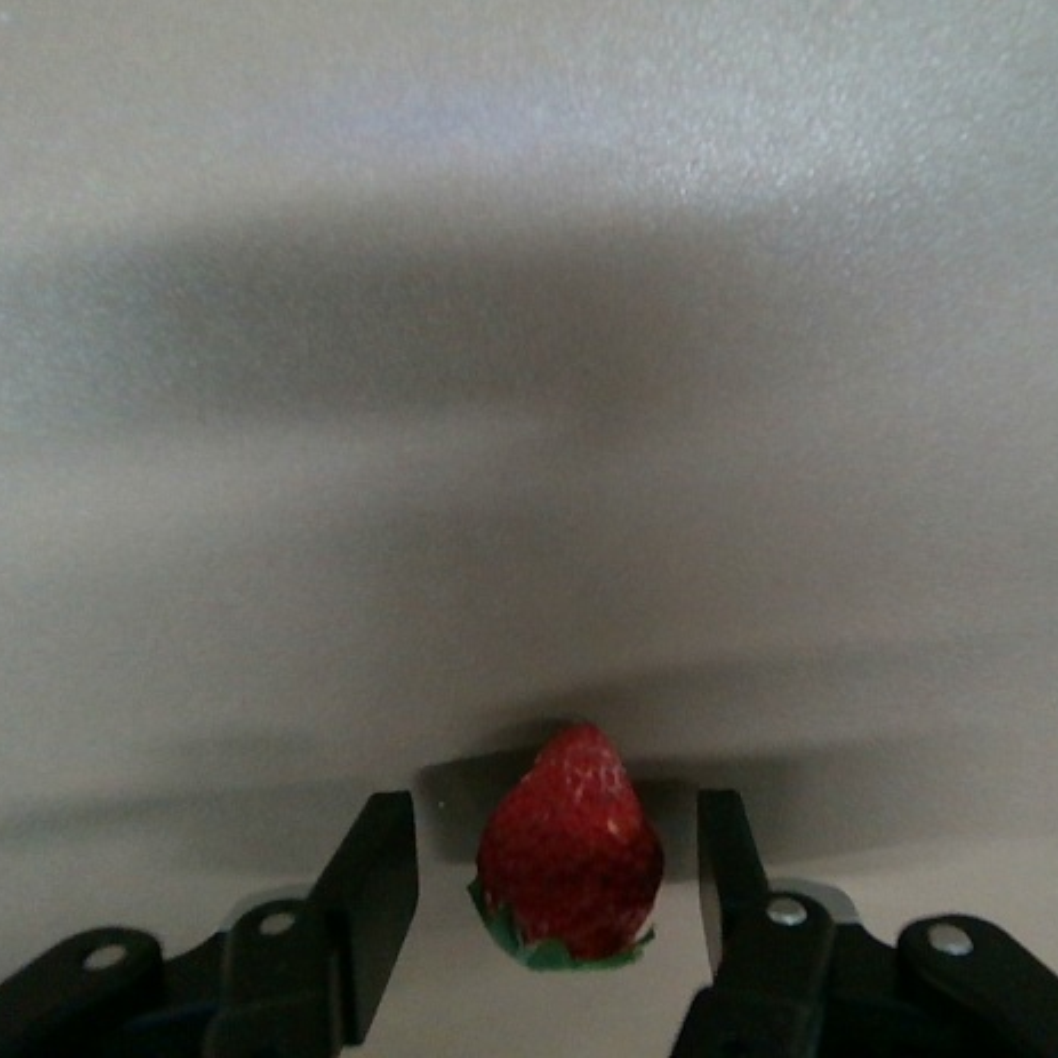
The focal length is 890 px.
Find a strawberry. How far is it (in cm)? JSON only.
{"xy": [570, 858], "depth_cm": 13.9}
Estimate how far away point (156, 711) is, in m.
0.15
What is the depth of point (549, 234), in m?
0.13
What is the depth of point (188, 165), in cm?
12.8
